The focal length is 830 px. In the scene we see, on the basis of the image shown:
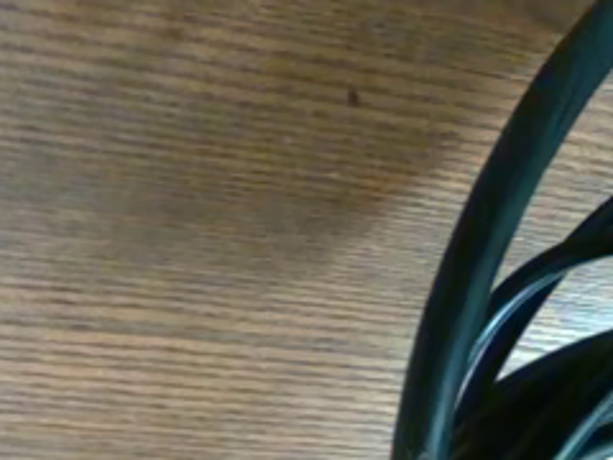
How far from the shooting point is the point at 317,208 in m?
0.145

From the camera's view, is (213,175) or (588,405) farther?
(213,175)

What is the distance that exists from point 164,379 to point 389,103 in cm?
6.4

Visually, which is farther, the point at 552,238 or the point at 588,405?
the point at 552,238

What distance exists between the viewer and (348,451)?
161 mm

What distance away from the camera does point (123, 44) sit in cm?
13.6

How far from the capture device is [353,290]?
150 millimetres

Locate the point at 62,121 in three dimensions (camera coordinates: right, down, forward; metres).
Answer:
(-0.037, -0.017, 0.139)

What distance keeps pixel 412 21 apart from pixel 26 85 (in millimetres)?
61

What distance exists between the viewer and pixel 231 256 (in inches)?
5.80

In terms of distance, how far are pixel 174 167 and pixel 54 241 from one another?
2.4 centimetres

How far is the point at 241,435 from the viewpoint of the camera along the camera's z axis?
0.520 feet

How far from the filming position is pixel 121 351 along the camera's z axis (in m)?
0.152

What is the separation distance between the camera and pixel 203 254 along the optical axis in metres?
0.147

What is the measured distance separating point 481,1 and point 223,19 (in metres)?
0.041

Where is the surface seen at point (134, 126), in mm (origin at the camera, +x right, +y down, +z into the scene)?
(-27, -16, 140)

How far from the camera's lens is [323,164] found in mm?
143

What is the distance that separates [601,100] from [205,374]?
8.6 cm

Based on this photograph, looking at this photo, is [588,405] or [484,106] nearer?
[588,405]

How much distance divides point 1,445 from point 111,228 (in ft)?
0.155

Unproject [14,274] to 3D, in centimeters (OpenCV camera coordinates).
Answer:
(-4.8, 0.8, 14.7)
